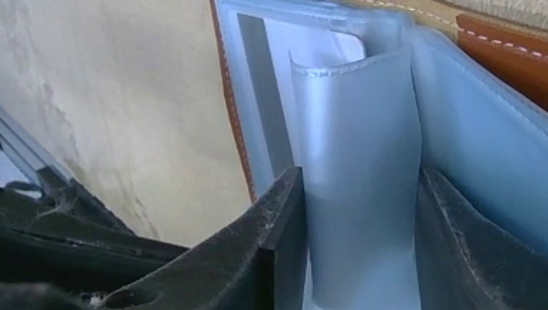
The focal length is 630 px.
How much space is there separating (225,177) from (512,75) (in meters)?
0.164

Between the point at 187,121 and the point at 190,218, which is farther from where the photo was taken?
the point at 190,218

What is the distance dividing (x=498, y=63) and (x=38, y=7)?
34.2 centimetres

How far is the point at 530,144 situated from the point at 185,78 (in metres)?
0.172

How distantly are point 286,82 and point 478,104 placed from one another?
6.6 centimetres

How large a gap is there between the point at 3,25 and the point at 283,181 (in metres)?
0.433

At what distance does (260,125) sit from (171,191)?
148 mm

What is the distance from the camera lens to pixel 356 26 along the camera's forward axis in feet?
0.441

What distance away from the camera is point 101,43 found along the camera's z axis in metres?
0.319

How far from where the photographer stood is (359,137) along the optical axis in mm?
127

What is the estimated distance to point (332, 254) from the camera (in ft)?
0.446

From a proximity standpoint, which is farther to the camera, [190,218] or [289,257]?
[190,218]

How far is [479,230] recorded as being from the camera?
0.323 feet

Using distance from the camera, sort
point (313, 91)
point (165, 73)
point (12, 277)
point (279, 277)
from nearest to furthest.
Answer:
point (279, 277), point (313, 91), point (12, 277), point (165, 73)

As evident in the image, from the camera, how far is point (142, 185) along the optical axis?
14.28 inches

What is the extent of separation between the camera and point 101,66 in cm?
33.4

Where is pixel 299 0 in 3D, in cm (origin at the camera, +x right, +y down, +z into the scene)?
(0.6, -3.7, 15.0)

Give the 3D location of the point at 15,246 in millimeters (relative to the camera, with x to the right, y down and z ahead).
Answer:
(-65, 23, 171)

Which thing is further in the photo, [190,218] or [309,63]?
[190,218]

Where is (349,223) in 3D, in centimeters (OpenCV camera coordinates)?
(1.6, 1.4, 13.3)

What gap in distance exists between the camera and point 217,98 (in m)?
0.235

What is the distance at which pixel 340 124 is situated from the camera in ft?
0.406

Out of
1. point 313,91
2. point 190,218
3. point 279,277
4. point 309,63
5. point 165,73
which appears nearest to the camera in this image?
point 279,277
